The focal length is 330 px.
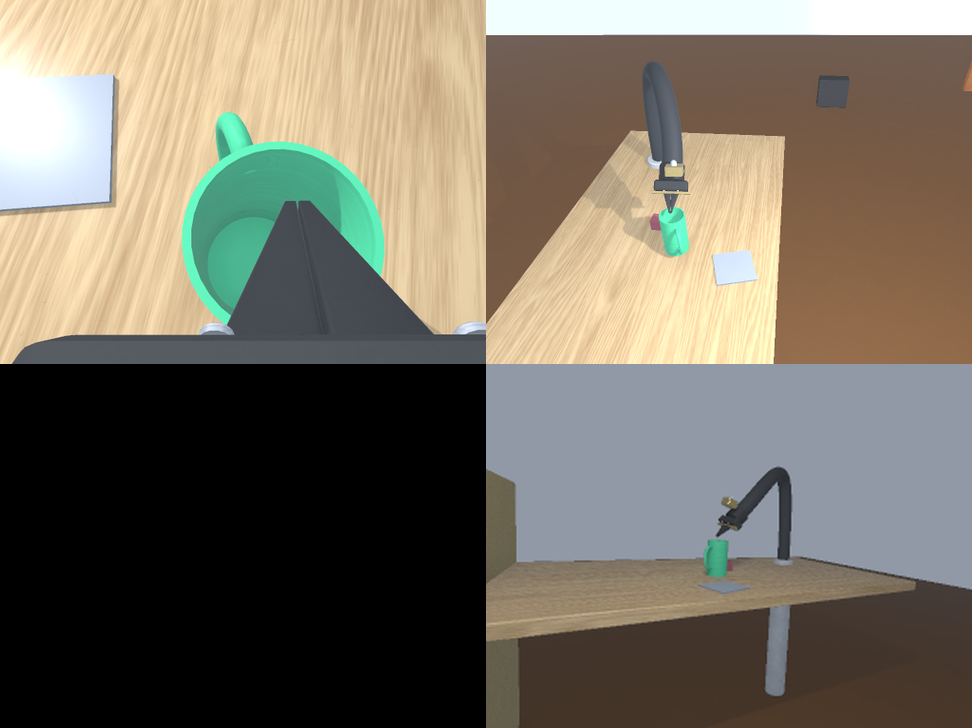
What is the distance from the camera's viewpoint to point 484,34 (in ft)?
0.954

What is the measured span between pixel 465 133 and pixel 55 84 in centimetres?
31.3

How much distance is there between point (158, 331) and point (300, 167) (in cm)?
14.0

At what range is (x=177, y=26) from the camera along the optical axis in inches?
10.87

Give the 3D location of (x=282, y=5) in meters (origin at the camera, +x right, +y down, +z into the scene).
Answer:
(0.035, -0.153, 0.289)

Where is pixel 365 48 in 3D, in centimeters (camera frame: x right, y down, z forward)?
(10.3, -11.2, 27.9)

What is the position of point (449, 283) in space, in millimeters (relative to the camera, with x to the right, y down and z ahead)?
(137, 67, 221)

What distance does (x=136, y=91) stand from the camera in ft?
0.834

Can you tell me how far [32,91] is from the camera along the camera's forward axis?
0.803 feet

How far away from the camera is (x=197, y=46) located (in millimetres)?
271

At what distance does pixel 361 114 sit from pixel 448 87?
0.263ft

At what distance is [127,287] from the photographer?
209 millimetres

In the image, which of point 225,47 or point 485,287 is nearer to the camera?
point 485,287

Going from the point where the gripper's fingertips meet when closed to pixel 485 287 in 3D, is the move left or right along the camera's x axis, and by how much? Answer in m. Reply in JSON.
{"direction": "right", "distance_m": 0.144}

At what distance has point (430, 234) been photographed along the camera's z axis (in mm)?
231

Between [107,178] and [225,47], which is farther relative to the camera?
[225,47]

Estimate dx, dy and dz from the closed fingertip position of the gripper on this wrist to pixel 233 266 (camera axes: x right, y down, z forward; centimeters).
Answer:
(-2.3, 4.6, 11.3)

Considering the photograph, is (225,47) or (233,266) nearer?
(233,266)

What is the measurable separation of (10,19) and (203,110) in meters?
0.176

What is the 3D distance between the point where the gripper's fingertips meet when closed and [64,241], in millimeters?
178

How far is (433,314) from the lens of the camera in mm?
214

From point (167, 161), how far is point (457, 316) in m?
0.217

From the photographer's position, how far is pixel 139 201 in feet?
0.745

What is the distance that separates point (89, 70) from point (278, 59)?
14.9 cm

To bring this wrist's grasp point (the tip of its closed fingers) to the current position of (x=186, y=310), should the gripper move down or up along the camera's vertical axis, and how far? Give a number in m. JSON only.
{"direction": "down", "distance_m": 0.072}
